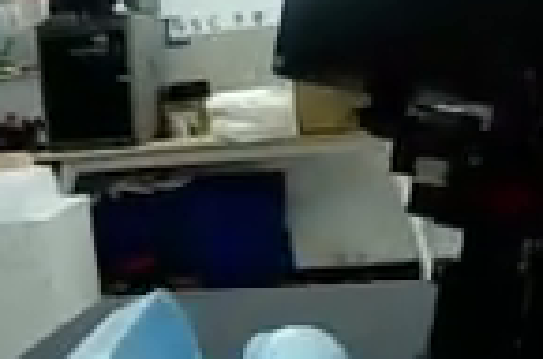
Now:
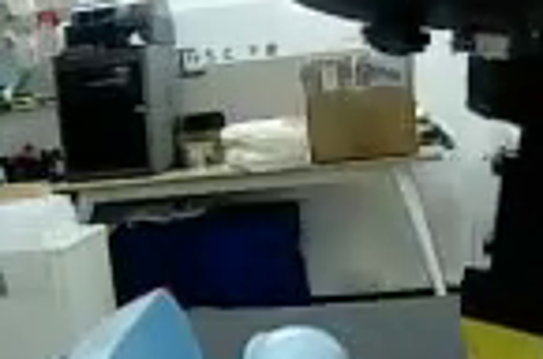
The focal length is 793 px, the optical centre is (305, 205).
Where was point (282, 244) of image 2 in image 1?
[268, 215]
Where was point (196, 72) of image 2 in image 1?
[181, 41]
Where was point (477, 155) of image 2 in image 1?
hidden
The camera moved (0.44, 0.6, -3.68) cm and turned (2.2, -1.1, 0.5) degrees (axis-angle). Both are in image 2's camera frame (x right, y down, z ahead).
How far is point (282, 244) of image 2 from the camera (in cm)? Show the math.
In image 1: (268, 215)
Lens distortion: small
With the camera's turn undone = (268, 215) rotated by (-2.2, 1.1, -0.5) degrees = (283, 246)
Shift in y = 246 - 244 = 2 px, too small to triangulate
Depth ≈ 298.2 cm
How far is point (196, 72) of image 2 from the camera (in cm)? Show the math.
In image 1: (181, 41)
Lens distortion: small
With the camera's turn undone = (181, 41) rotated by (-2.2, 1.1, -0.5) degrees = (196, 74)
Shift in y = 74 - 72 = 2 px, too small to triangulate
Depth ≈ 311.2 cm
